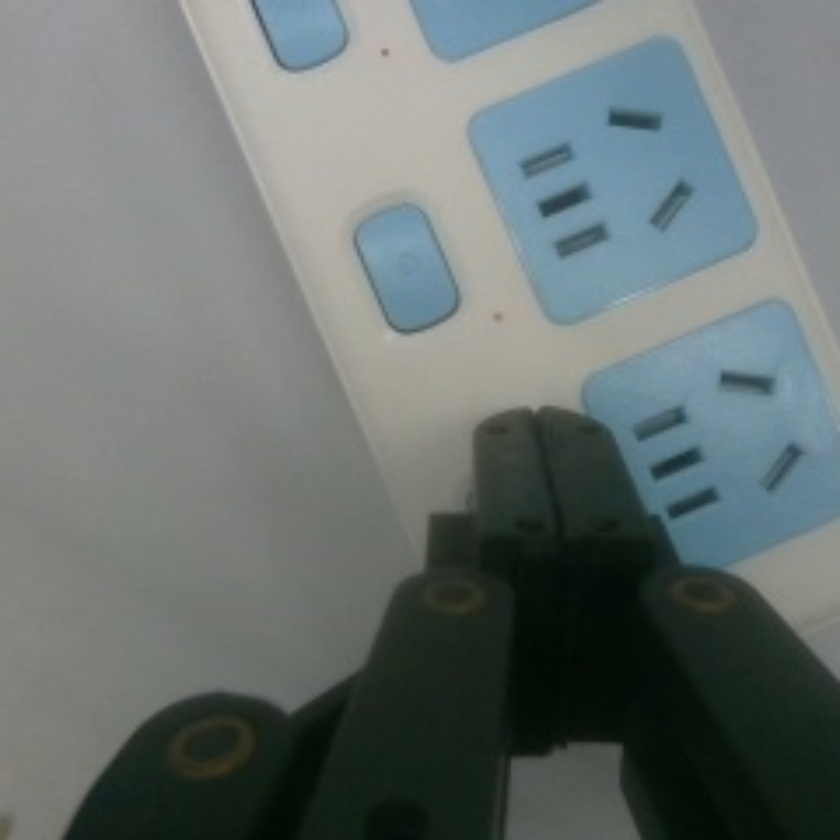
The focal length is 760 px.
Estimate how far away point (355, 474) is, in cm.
14.1
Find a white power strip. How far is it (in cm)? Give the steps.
Pixel: (498, 145)
Endpoints: (344, 379), (776, 197)
Size in the image = √((776 − 344)² + (379 − 197)²) = 469 px
True size ≈ 6.9 cm
Distance from the camera = focal length × true size ÷ size in the image = 760 × 6.9 ÷ 469 = 11.2 cm
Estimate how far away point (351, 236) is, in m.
0.111
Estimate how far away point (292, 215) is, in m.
0.111
